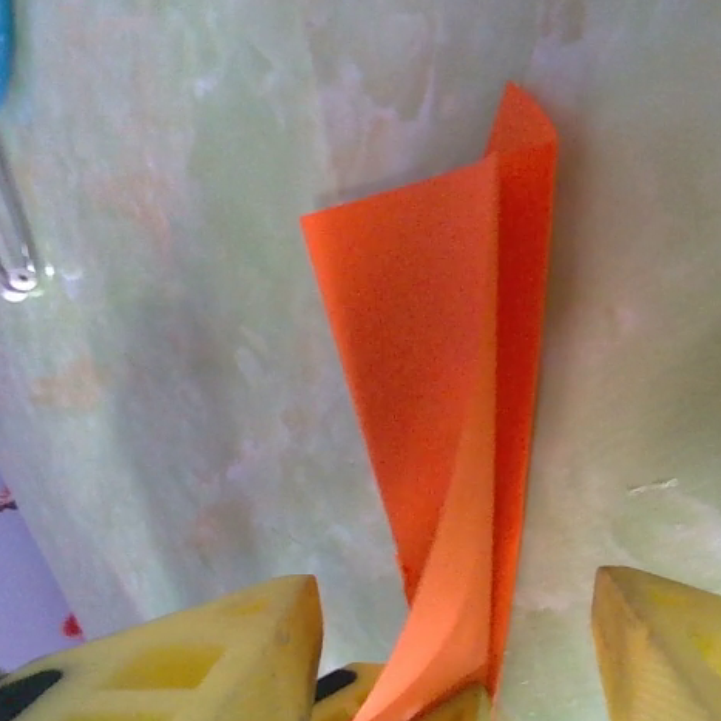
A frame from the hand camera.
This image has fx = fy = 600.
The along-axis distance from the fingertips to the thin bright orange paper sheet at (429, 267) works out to 5.7 cm.
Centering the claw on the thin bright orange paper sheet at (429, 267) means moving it 0.5 cm to the left and 3.7 cm up.
